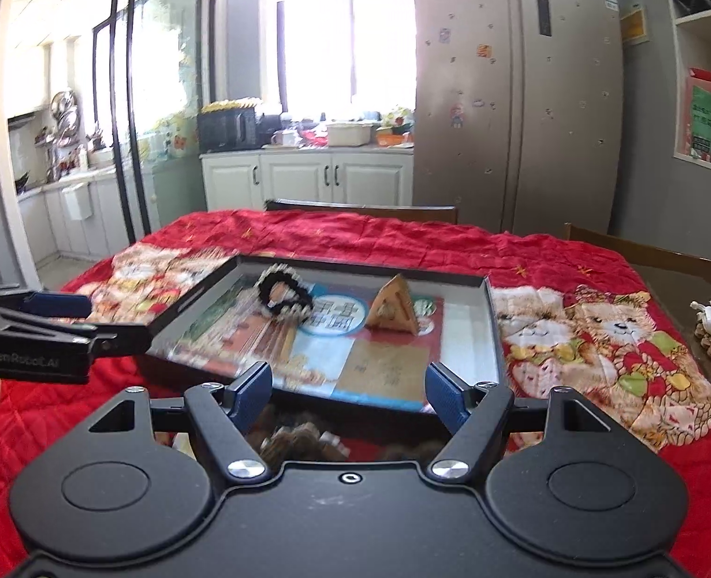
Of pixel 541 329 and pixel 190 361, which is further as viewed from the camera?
pixel 541 329

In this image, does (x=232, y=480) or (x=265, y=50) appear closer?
(x=232, y=480)

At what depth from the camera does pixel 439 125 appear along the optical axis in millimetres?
1261

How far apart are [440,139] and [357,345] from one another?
1.209 metres

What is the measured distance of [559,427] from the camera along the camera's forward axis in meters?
0.064

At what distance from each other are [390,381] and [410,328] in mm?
72

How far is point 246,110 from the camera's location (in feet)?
5.847

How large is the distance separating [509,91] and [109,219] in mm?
2764

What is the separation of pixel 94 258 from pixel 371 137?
8.413 feet

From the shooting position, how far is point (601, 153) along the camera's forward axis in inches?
43.52

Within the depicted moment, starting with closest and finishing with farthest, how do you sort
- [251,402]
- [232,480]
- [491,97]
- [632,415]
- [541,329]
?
1. [232,480]
2. [251,402]
3. [632,415]
4. [541,329]
5. [491,97]

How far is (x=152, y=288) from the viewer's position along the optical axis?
1.457ft

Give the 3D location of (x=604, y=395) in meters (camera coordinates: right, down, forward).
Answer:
(0.232, 0.100, 0.251)

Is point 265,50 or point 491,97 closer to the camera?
point 491,97

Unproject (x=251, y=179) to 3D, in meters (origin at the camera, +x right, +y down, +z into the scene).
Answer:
(-0.624, -0.657, 1.967)

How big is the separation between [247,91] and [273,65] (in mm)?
262

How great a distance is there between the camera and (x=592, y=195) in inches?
47.02

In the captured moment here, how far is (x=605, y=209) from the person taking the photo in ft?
3.937

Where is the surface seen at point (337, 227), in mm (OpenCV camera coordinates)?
(-32, -112, 621)

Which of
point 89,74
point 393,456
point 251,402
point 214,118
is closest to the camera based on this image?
point 251,402

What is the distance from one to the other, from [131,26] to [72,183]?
1724 mm

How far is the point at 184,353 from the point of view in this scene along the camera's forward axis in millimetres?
311

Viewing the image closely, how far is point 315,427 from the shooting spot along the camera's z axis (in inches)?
8.35
